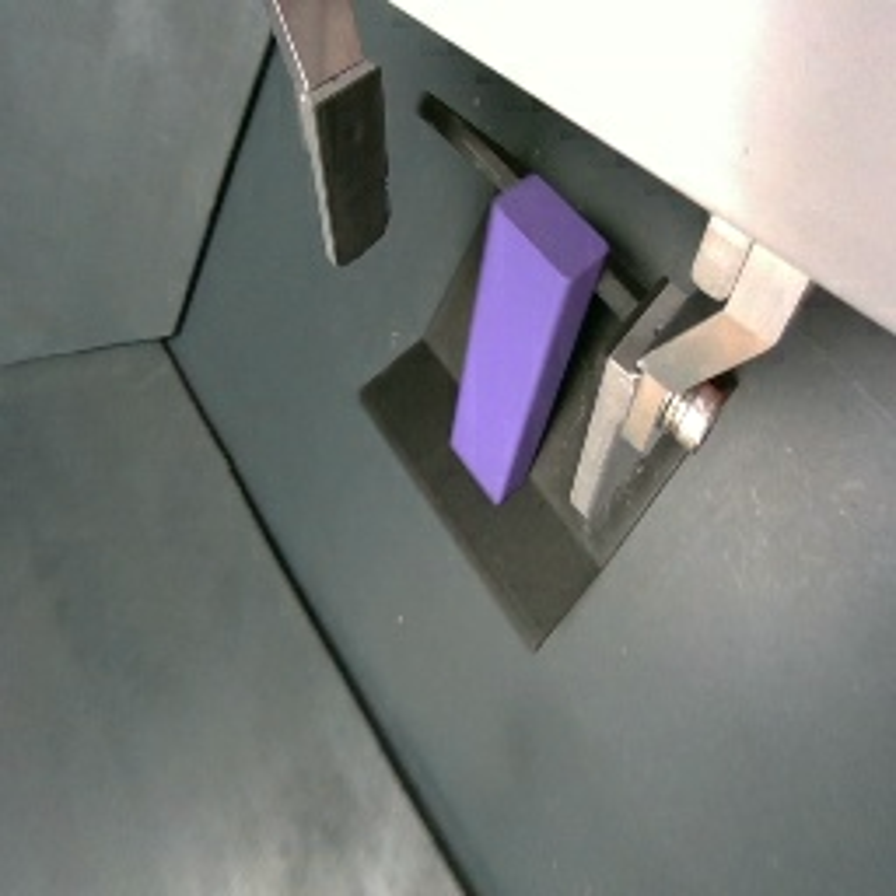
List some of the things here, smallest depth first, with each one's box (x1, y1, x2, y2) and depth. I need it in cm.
purple rectangular block: [452, 175, 609, 504]; 16.0 cm
black angled holder: [360, 231, 686, 648]; 23.4 cm

